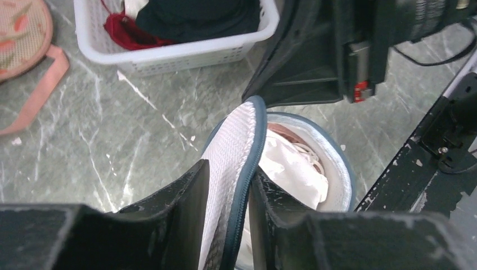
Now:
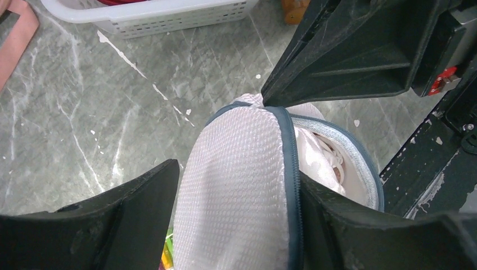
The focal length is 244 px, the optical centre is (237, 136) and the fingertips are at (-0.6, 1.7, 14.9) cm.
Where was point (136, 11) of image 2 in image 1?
[154, 54]
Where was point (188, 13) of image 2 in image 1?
[195, 56]
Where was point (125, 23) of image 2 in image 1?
[142, 64]
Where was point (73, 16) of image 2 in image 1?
[101, 58]
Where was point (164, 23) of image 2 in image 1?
[174, 64]
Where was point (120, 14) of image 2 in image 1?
[140, 57]
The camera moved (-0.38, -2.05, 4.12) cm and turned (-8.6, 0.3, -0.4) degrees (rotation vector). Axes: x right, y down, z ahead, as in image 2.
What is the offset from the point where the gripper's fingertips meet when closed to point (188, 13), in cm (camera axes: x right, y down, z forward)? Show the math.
In image 1: (195, 56)
Lens distortion: small
Corrected for the turn = (195, 56) rotated by (8.6, -0.3, 0.4) degrees = (192, 13)
Parallax in x = 192 - 188 = 4 px, too small to triangulate
Estimated depth: about 29.5 cm
Right of the camera = (x - centre x) * depth / focal length = (188 - 237) * 29.5 / 244 = -5.9 cm
Down from the camera = (y - centre y) * depth / focal length = (13 - 136) * 29.5 / 244 = -14.9 cm
From the fingertips = (right, down, depth) - fingertips = (-5.9, -14.9, 29.5) - (-0.6, 1.7, 14.9) = (-5.3, -16.6, 14.6) cm
Between the fingers? no
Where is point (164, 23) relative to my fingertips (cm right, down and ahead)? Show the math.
In image 1: (174, 64)
Lens distortion: small
Corrected for the turn = (174, 64) rotated by (8.6, -0.3, 0.4) degrees = (170, 21)
Parallax in x = 170 - 164 = 6 px, too small to triangulate
Estimated depth: about 30.7 cm
Right of the camera: about -9.3 cm
Down from the camera: about -14.4 cm
From the fingertips = (right, down, depth) - fingertips = (-9.3, -14.4, 30.7) - (-0.6, 1.7, 14.9) = (-8.7, -16.1, 15.8) cm
Between the fingers? no
